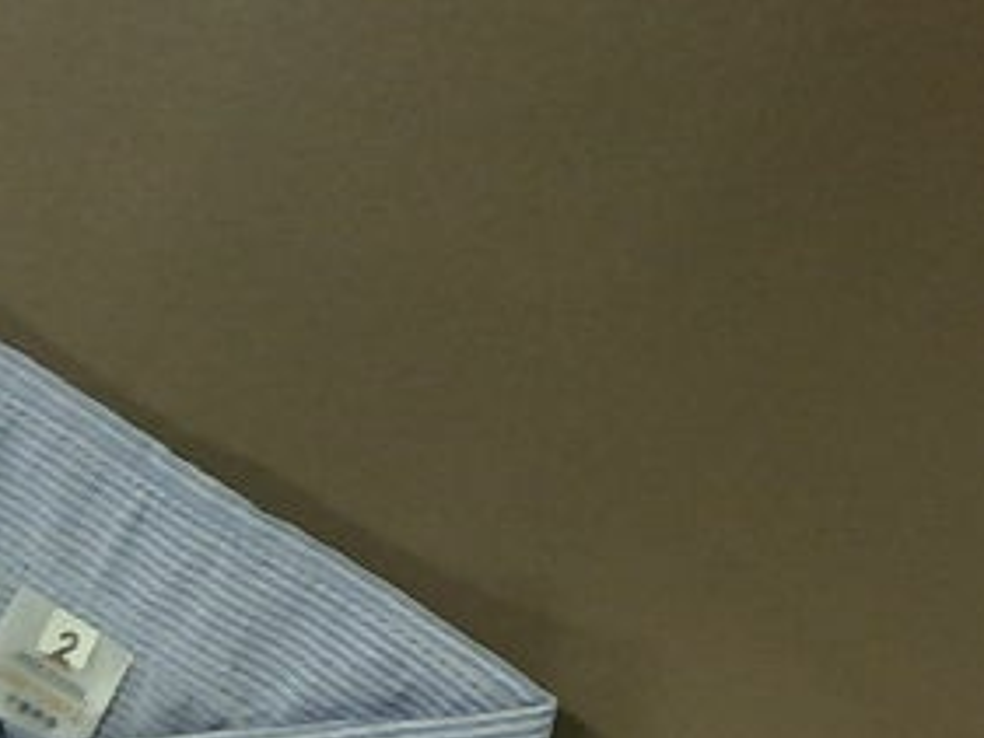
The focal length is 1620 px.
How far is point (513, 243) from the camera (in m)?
0.292
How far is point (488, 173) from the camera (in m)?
0.292
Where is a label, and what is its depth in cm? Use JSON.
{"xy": [47, 673], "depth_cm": 30.4}
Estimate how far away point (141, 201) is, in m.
0.300
